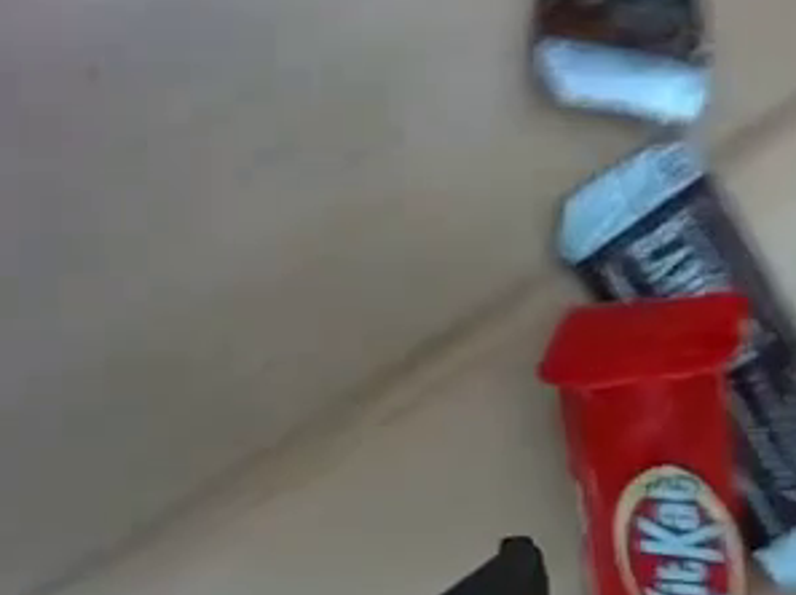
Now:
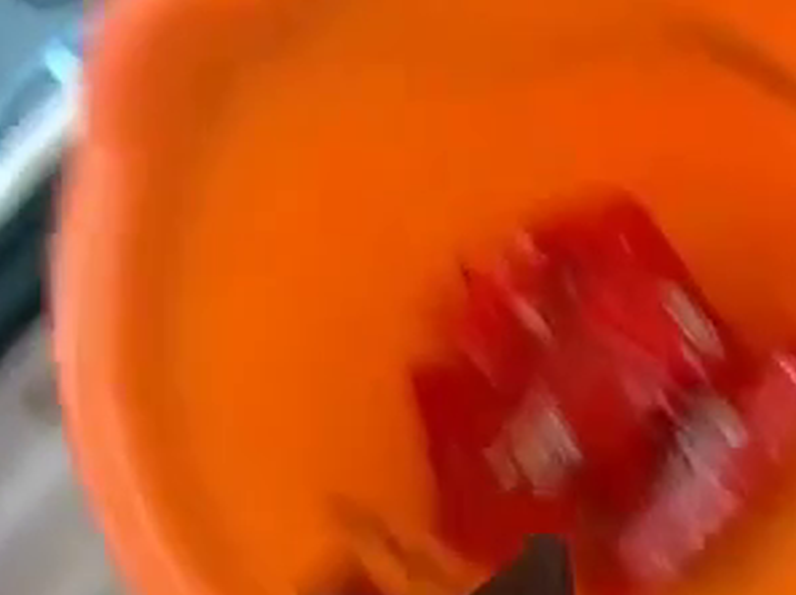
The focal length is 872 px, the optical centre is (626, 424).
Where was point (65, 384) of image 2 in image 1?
out of view
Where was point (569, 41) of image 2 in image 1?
out of view
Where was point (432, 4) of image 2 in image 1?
out of view
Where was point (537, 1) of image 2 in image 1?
out of view
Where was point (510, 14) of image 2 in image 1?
out of view
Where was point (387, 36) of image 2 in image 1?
out of view
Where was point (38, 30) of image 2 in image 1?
out of view
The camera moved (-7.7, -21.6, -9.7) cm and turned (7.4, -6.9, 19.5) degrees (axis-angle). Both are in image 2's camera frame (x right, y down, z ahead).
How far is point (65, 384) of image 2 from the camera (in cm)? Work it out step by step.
In image 1: out of view, so can't triangulate
Depth by eye: about 12.5 cm
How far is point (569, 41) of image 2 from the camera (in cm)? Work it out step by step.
In image 1: out of view, so can't triangulate
Depth by eye: about 19.0 cm
